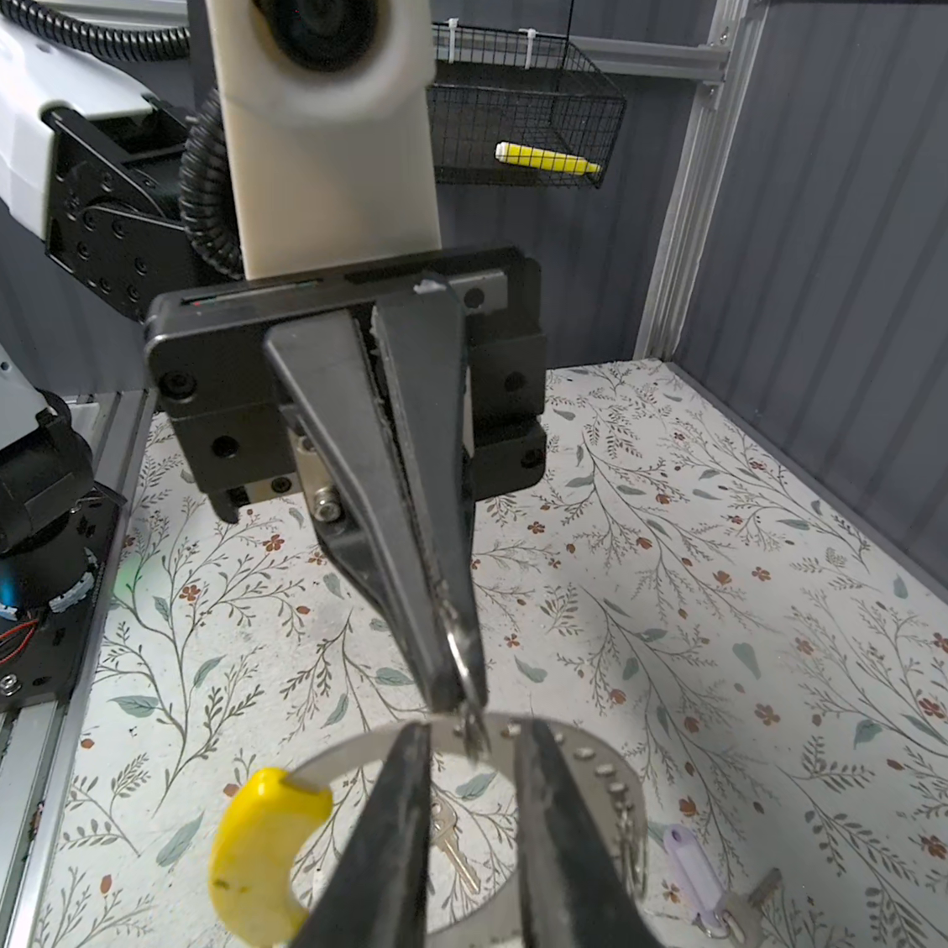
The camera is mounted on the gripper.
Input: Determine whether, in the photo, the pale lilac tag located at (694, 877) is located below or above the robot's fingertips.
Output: below
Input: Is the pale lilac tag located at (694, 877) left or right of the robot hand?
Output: right
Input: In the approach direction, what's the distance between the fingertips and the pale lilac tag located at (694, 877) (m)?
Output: 0.123m
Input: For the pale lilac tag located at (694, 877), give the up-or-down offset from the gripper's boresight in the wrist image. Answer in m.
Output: down 0.282m
